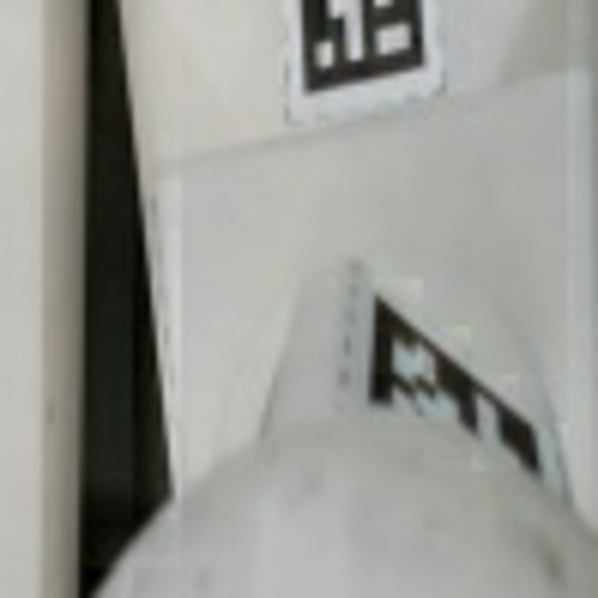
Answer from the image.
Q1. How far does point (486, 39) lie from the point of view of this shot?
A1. Approximately 17.4 cm.

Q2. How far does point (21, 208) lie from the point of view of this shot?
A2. Approximately 15.9 cm.

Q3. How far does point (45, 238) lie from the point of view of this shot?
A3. Approximately 16.2 cm.

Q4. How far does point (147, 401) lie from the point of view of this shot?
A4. Approximately 19.5 cm.

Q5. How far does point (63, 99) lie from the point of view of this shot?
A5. Approximately 16.7 cm.

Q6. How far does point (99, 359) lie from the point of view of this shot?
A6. Approximately 19.4 cm.

